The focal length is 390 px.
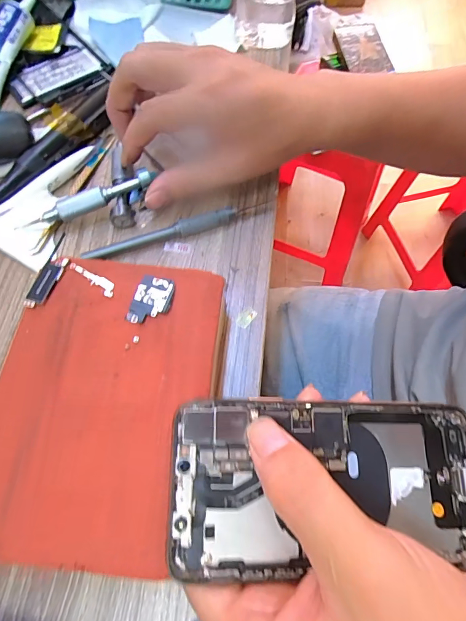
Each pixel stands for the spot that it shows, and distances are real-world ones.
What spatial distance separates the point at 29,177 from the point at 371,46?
70.3 cm

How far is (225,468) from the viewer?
0.162 metres

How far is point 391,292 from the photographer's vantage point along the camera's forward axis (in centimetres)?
45.2

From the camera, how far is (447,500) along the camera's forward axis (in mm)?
177

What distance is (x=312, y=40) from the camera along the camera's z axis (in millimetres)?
1318

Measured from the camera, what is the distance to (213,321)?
0.227 m

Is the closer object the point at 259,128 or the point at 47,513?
the point at 47,513

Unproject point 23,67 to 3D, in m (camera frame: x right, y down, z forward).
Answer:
(-0.205, -0.238, 0.378)

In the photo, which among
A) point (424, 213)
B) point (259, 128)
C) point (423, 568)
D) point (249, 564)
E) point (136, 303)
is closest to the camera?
point (423, 568)

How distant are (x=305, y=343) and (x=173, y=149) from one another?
0.237 m

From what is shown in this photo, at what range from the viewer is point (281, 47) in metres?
0.405

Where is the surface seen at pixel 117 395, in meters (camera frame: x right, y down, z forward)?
(-0.062, 0.045, 0.205)

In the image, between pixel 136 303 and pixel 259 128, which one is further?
pixel 259 128

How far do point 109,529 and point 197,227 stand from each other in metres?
0.204

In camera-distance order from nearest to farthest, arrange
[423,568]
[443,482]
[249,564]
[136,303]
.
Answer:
1. [423,568]
2. [249,564]
3. [443,482]
4. [136,303]

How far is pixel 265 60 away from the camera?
16.13 inches

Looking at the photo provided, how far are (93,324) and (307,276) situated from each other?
3.226ft

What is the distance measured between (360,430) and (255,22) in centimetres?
40.1

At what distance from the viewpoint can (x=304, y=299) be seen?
0.446 meters

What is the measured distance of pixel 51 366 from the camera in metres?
0.212

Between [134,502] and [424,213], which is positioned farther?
[424,213]

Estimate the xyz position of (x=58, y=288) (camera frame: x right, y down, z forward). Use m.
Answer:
(-0.105, -0.014, 0.233)

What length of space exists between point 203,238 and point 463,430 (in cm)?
20.8
